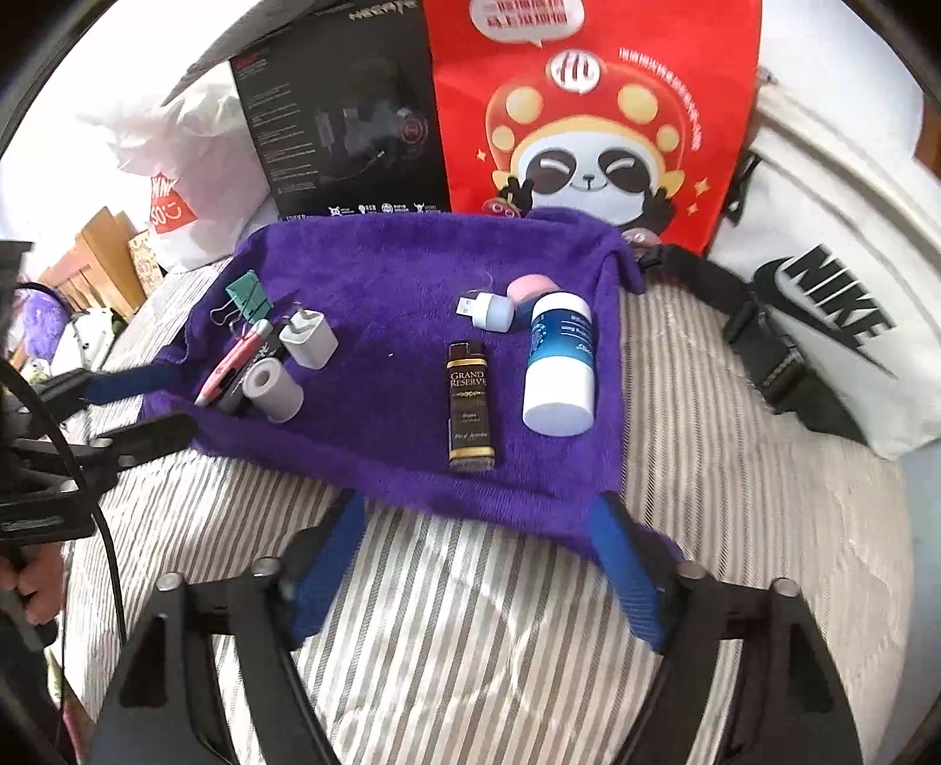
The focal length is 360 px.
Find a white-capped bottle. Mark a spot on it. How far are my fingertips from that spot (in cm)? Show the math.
Where the fingertips would meet: at (481, 499), depth ~ 12.9 cm
White-capped bottle: at (560, 370), depth ~ 17.0 cm
Ahead = object depth - fingertip depth = 17.0 - 12.9 = 4.1 cm
Right of the fingertips ~ 3.8 cm
Down from the fingertips ~ -5.1 cm
Straight-line distance = sqrt(ahead**2 + right**2 + down**2) = sqrt(4.1**2 + 3.8**2 + (-5.1)**2) = 7.6 cm
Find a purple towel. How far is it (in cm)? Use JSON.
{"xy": [387, 280], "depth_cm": 26.8}
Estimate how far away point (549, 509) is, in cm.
14.0
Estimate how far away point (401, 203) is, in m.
0.304
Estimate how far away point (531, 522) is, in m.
0.147
